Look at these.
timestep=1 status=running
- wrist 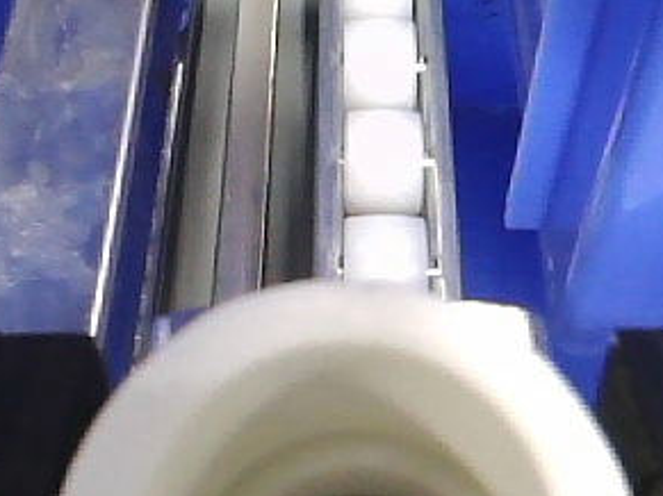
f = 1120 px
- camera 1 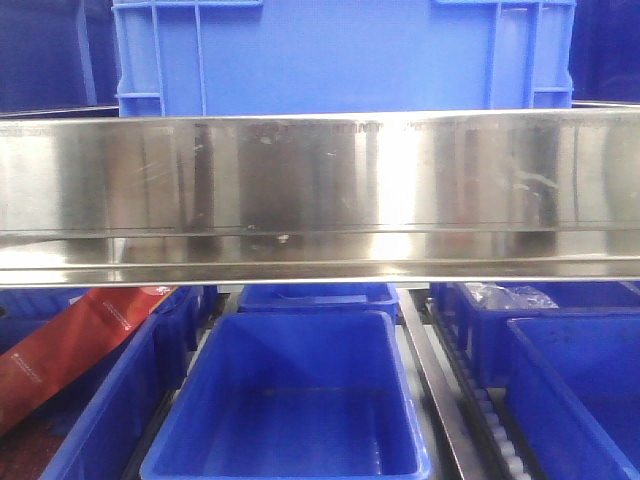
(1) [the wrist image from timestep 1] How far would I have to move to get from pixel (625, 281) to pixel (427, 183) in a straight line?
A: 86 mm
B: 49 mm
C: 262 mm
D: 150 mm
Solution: A
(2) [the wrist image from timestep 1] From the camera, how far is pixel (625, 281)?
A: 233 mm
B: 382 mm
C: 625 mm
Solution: A
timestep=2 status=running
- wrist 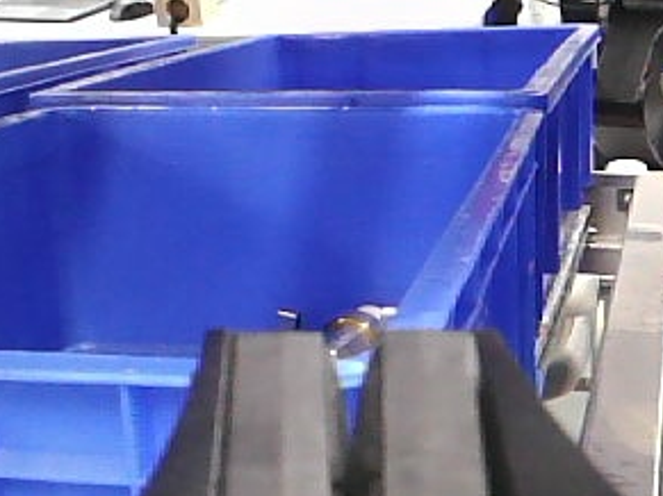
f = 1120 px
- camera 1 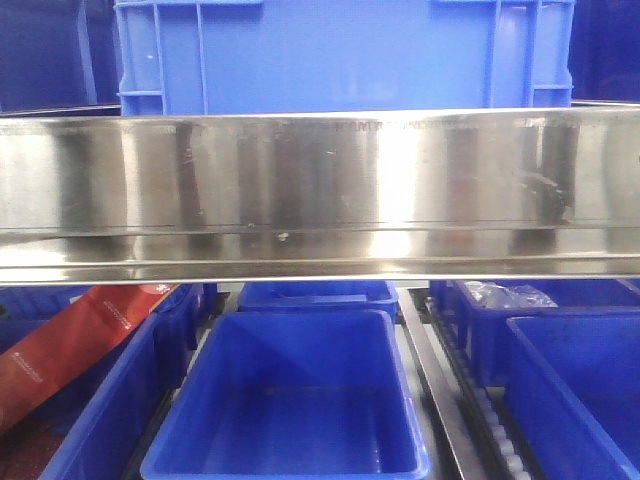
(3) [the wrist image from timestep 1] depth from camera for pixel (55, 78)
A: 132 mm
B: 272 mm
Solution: B
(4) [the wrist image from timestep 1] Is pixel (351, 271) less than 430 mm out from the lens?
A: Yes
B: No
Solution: A
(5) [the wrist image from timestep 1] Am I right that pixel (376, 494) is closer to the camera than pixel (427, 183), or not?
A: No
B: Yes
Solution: B
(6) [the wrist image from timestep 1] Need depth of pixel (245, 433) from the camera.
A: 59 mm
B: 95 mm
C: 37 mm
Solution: B
